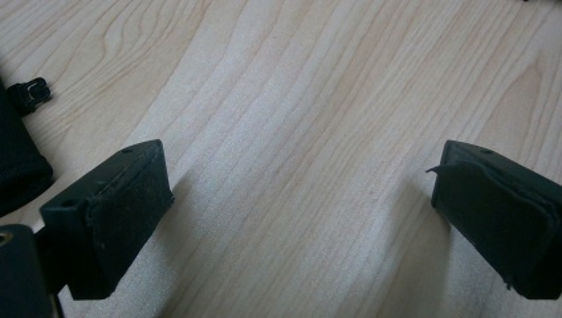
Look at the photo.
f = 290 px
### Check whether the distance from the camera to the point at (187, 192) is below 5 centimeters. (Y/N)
N.

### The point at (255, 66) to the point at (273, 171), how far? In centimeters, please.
4.7 centimeters.

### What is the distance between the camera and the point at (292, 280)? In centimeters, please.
8.8 centimeters.

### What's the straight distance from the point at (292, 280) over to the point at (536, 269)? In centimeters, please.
5.9 centimeters.

